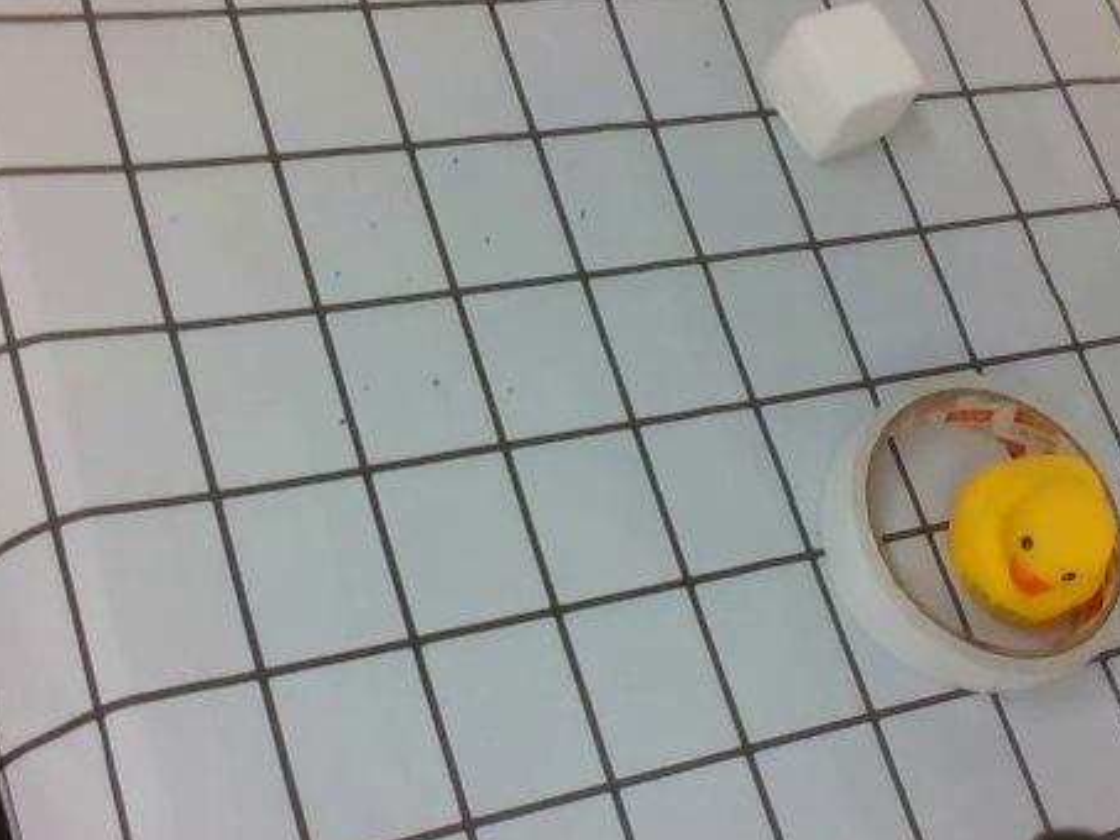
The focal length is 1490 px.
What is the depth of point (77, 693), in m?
0.315
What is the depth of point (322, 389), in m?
0.351
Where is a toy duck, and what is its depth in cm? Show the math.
Position in the image: (1029, 529)
Edges: (1033, 455), (1033, 623)
Span in the image = 623 - 455 = 168 px
Actual span ≈ 4.6 cm
Depth = focal length * actual span / span in the image = 1490 * 4.6 / 168 = 40.8 cm
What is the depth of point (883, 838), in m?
0.351
